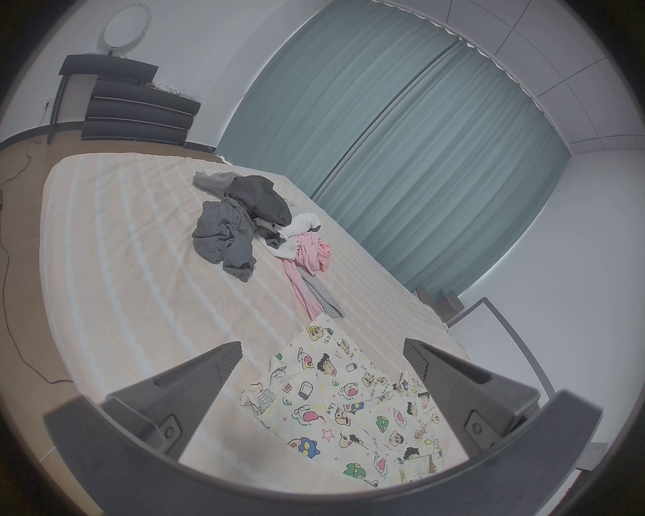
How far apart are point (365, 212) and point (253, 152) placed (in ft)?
4.616

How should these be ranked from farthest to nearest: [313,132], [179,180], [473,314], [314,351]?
1. [313,132]
2. [473,314]
3. [179,180]
4. [314,351]

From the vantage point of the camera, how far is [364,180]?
1445mm

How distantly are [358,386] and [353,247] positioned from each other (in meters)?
0.911

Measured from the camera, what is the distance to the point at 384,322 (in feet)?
2.299

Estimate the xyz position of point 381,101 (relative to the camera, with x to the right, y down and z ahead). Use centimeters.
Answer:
(53.2, -139.6, 117.5)

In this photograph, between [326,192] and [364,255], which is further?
[326,192]

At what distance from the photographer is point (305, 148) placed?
151.0cm

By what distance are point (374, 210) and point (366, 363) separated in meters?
1.331

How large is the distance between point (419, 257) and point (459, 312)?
641mm

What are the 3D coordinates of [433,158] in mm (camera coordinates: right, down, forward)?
(950, -849, 1197)

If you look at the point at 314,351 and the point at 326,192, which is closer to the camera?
the point at 314,351

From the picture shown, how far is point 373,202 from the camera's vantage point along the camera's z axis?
147.5 centimetres

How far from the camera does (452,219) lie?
1.293 m

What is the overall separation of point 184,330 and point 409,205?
1.627 meters

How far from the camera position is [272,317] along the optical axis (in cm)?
38.0

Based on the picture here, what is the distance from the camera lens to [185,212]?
406 millimetres

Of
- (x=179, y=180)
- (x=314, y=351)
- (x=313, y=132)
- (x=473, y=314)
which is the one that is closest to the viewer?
(x=314, y=351)

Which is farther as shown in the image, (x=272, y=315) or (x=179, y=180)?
(x=179, y=180)

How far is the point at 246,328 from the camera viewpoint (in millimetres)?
320

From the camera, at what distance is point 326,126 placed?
1386 millimetres

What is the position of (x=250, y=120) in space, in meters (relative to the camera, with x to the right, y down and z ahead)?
(-0.821, -1.590, 1.589)

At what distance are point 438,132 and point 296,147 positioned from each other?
51.76 inches
